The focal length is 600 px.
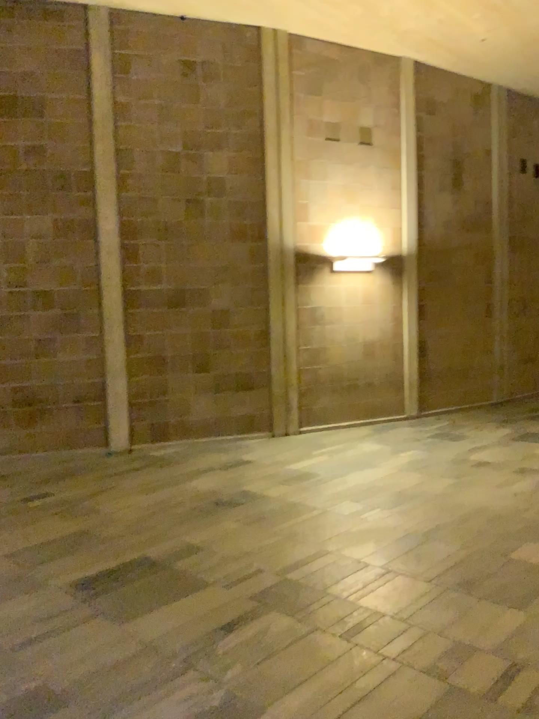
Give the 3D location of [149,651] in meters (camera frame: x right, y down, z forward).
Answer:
(-0.52, 1.30, 2.61)

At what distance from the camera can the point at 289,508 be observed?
445 cm

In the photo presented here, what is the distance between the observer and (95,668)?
250cm

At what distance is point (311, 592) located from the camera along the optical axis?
3.12m

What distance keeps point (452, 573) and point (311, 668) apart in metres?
1.18

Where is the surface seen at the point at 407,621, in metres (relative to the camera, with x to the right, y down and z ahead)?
(0.65, 1.26, 2.80)

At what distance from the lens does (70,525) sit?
420cm

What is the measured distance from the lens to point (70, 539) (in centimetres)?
394

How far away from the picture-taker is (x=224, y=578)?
3318 millimetres

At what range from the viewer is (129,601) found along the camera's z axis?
10.1 feet

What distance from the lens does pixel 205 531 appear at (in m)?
4.05

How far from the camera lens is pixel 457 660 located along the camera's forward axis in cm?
248

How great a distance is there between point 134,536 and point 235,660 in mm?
1634

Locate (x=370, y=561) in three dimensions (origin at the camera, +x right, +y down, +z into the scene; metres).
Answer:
(0.59, 1.22, 3.47)
